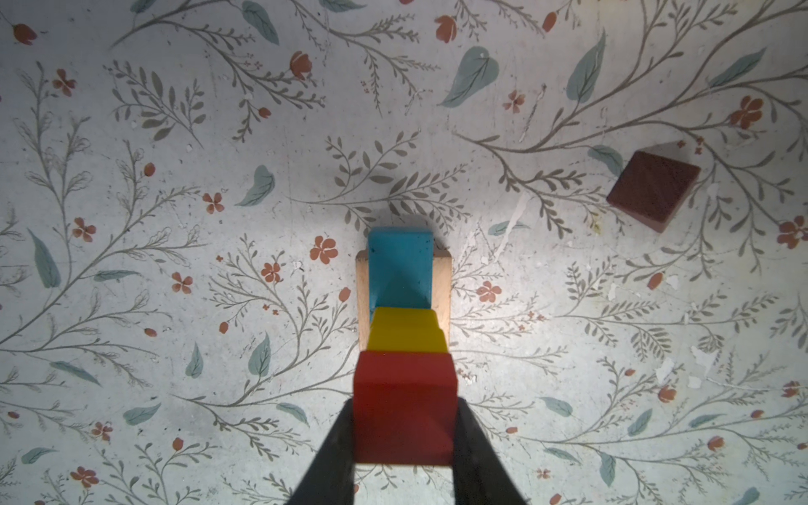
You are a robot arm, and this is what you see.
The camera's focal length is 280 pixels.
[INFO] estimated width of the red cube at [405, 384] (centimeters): 3
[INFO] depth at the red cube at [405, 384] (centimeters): 8
